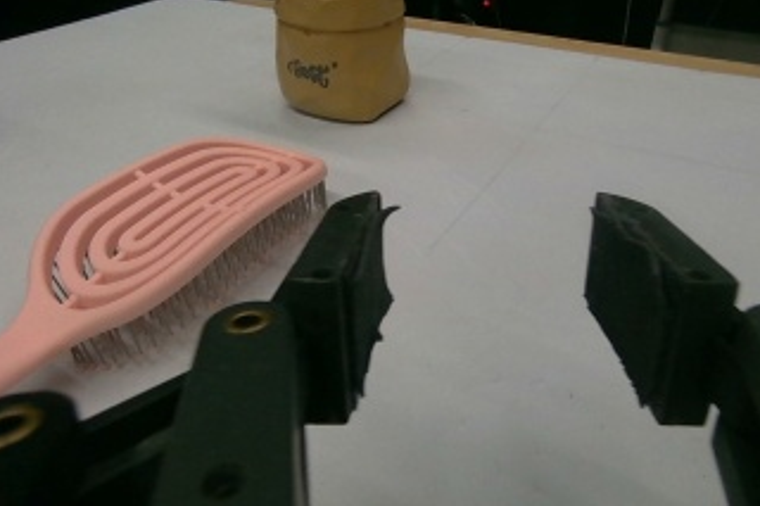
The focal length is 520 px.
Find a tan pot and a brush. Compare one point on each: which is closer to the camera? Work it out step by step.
Tan pot: at (340, 32), depth ≈ 29.1 cm
Brush: at (148, 243), depth ≈ 17.9 cm
Depths: 17.9 < 29.1
Closer to the camera: brush
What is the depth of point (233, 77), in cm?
39.8
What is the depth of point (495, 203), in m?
0.25
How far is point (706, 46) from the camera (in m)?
1.53
